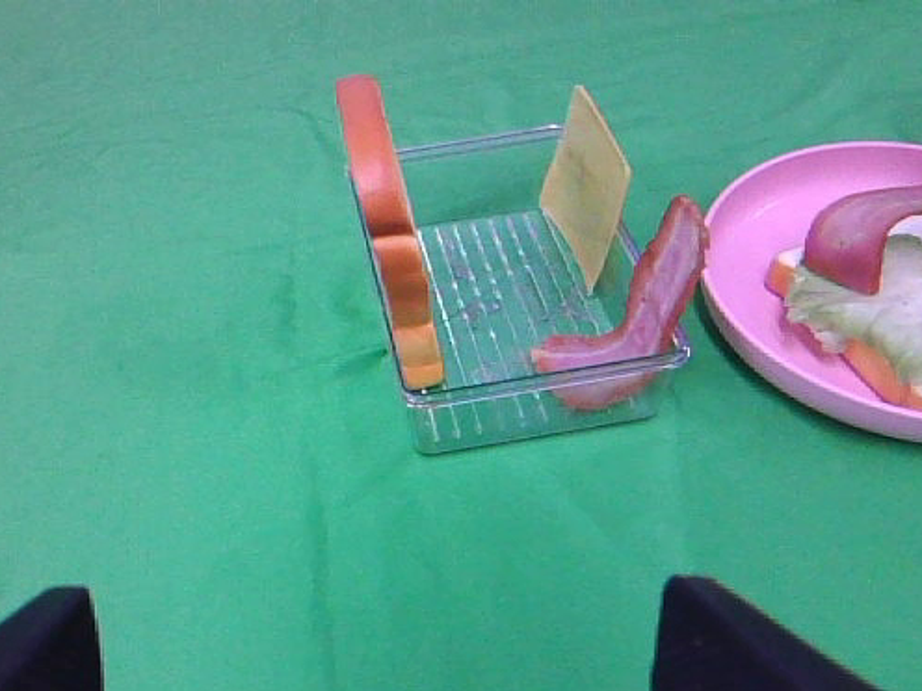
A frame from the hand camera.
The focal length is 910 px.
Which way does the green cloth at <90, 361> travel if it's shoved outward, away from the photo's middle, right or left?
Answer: left
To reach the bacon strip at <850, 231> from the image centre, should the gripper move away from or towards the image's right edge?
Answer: towards
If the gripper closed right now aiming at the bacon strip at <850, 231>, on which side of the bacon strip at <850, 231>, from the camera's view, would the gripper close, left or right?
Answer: left
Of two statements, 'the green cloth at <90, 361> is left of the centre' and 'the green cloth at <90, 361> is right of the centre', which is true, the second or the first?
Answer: the first
